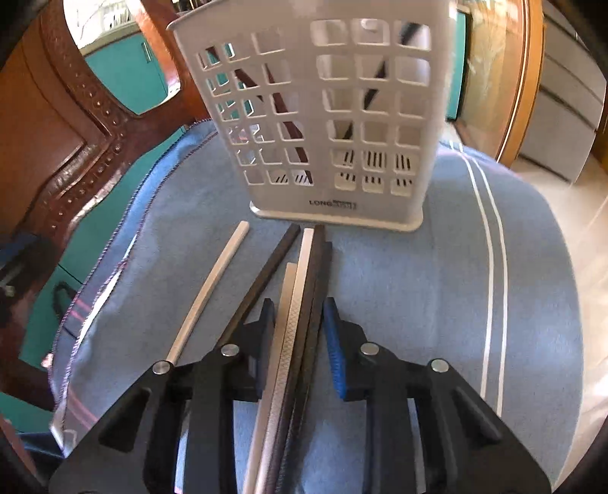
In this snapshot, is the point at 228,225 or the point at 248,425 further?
the point at 228,225

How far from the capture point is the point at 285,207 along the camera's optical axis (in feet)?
0.529

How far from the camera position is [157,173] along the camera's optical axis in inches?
7.38

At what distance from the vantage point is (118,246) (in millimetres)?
166

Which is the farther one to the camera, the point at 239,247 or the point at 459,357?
the point at 239,247

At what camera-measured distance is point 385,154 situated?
0.345 ft

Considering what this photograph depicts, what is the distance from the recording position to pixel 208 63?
8.1cm

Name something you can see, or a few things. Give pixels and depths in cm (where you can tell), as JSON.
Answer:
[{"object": "white slotted utensil basket", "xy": [322, 114], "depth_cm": 9.5}, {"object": "blue towel", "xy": [399, 303], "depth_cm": 11.6}, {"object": "tiled floor", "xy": [570, 197]}, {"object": "lone white chopstick", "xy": [208, 288], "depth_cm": 13.9}]

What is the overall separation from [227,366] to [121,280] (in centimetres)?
14.5

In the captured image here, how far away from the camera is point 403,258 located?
13.2 centimetres

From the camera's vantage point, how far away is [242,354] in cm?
7.6

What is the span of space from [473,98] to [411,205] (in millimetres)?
1251

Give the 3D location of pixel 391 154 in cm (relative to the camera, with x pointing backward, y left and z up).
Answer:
(-10.4, -4.5, 4.6)

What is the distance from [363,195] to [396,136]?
44 mm

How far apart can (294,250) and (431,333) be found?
0.096 m

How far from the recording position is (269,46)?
71 millimetres

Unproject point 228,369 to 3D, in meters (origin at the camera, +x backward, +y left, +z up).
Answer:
(-0.068, 0.024, -0.041)

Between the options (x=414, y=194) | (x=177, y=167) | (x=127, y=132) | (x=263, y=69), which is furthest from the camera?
(x=177, y=167)
